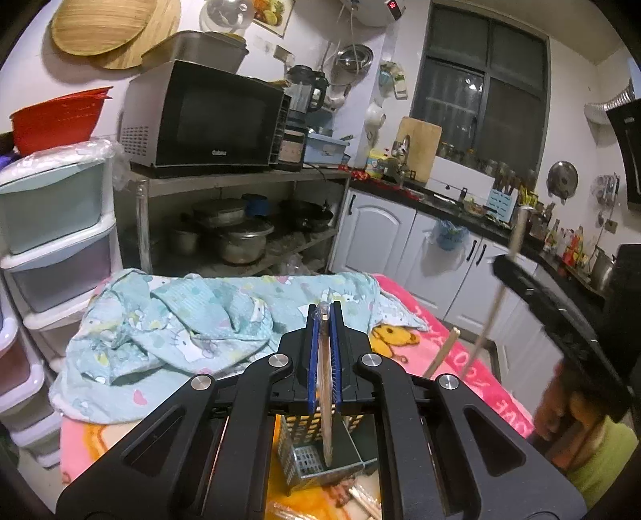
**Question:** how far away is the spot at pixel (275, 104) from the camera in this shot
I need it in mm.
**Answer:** 642

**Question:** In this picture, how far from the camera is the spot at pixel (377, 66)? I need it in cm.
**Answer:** 131.1

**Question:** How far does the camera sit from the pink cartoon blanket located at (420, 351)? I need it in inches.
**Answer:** 18.1

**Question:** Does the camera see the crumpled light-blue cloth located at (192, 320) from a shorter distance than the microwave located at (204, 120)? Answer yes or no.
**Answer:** Yes

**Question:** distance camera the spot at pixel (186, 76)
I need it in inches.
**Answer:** 14.9

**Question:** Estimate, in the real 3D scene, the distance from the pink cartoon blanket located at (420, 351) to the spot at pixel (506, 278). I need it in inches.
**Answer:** 14.7

